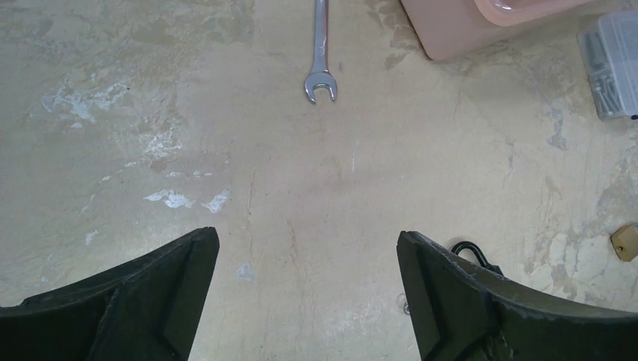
depth check: the surface at 243,307 beyond the surface at 469,229? Format: JSON
=> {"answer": false}
Distance of the surface at 15,165 from the lens? [centimeters] Format: JSON
=> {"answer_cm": 26.6}
checking depth order, the surface at 621,332 or the surface at 503,137 nearer the camera? Format: JSON
=> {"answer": "surface at 621,332"}
Work out how far the surface at 104,174 is from the camera's viewpoint. [centimeters] Format: JSON
=> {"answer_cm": 28.1}
Is it more than 20 cm from the camera to the surface at 159,123? Format: JSON
=> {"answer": true}
Compute the norm of the vector from the surface at 621,332 to the surface at 243,307. [centimeters] Format: JSON
=> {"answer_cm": 29.4}
